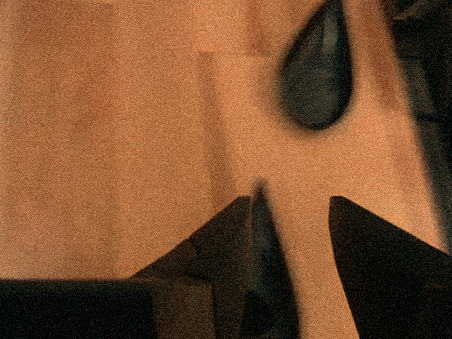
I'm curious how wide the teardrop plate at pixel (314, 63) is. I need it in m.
0.041 meters
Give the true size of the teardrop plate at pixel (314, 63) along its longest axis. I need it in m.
0.074 meters
